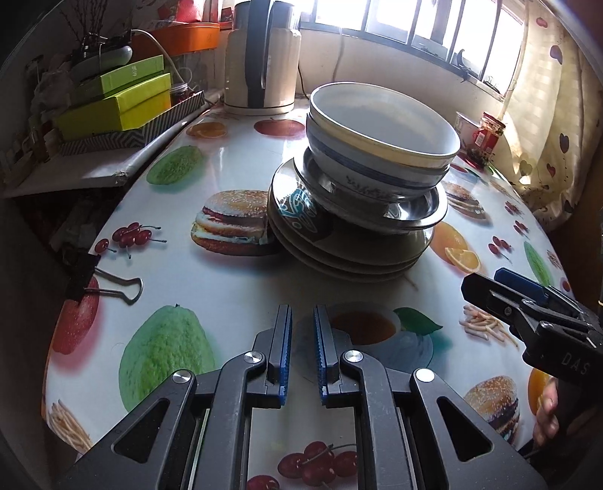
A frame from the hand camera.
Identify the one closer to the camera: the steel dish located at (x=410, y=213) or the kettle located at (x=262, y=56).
The steel dish.
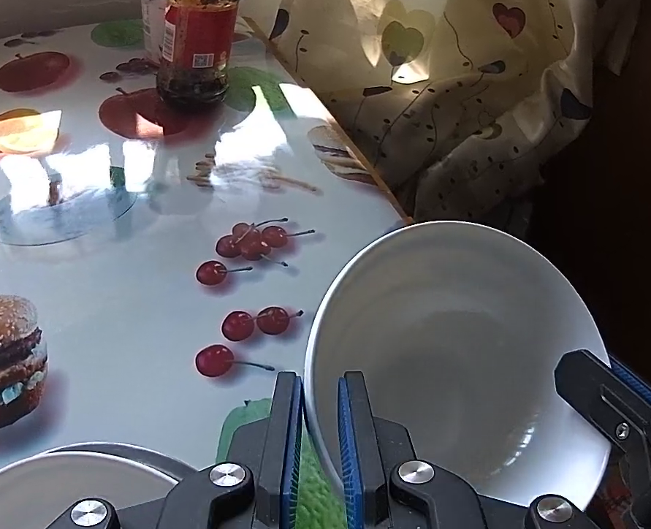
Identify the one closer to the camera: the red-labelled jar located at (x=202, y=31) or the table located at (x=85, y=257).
The table.
